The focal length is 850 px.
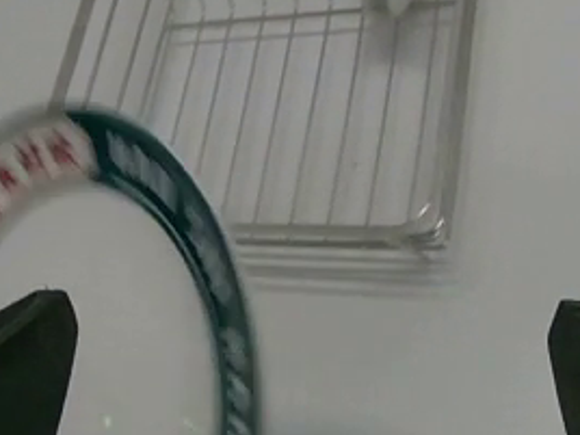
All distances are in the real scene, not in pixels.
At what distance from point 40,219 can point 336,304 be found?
0.345 m

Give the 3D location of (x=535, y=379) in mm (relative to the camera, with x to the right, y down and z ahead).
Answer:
(154, 101, 529)

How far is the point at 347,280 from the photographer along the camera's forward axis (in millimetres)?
608

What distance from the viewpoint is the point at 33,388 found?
13.1 centimetres

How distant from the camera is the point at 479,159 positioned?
599 millimetres

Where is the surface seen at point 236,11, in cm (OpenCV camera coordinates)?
(-4.6, -18.1, 74.6)

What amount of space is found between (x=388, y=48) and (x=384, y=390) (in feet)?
0.874

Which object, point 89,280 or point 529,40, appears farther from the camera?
point 529,40

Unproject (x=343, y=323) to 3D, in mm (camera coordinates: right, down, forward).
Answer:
(37, 74, 598)

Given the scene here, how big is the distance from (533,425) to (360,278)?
155mm

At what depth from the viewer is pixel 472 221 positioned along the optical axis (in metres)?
0.584

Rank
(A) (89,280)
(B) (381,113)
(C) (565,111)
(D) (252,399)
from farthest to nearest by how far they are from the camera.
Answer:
(B) (381,113)
(C) (565,111)
(A) (89,280)
(D) (252,399)

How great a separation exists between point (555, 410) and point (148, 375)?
1.114 feet

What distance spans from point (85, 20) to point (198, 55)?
10.0 cm

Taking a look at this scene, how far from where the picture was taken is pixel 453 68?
598 mm

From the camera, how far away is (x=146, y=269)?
256 millimetres

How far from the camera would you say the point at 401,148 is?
0.628 metres

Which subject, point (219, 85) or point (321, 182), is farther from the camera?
point (219, 85)

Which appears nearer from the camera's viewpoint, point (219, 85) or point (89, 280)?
point (89, 280)

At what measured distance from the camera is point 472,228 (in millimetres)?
582

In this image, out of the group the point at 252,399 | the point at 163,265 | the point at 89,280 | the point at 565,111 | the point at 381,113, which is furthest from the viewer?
the point at 381,113

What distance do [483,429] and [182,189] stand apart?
356 mm

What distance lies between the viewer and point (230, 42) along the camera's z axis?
29.02 inches
